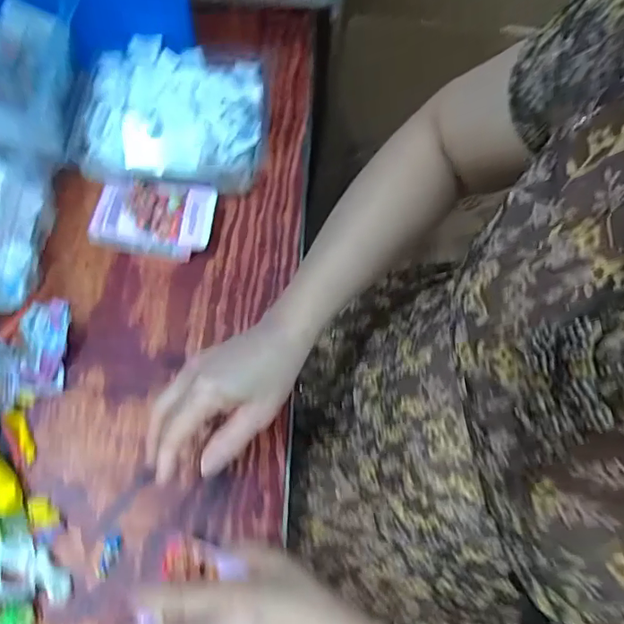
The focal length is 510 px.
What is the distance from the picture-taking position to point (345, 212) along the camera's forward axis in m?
0.411

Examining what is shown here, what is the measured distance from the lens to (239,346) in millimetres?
363

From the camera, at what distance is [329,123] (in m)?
0.807

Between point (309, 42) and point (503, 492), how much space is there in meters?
0.621

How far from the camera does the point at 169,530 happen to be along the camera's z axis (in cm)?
41.5

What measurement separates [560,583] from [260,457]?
0.873 feet

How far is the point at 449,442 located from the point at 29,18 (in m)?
0.597

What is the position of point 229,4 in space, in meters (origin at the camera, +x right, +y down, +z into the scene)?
(-0.118, -0.421, 0.722)

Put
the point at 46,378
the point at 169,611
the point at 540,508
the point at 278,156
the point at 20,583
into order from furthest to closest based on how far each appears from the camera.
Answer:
the point at 278,156 > the point at 46,378 > the point at 20,583 > the point at 169,611 > the point at 540,508

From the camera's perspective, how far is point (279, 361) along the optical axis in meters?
0.365

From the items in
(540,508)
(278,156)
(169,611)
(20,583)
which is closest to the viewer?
(540,508)

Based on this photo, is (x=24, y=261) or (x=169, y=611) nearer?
(x=169, y=611)

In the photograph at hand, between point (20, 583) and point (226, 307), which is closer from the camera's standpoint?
point (20, 583)

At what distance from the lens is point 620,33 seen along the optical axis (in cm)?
25.3

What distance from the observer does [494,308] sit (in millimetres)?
275

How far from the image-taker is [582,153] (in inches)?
10.09

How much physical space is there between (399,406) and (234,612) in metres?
0.200

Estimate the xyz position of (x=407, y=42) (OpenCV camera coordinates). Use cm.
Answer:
(14.1, -41.3, 84.3)

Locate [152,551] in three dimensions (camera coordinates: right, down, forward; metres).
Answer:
(-0.136, 0.205, 0.406)

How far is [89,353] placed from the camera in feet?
1.548

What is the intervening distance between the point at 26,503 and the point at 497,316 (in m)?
0.400

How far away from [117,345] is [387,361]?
26.2 cm

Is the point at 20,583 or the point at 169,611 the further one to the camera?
the point at 20,583
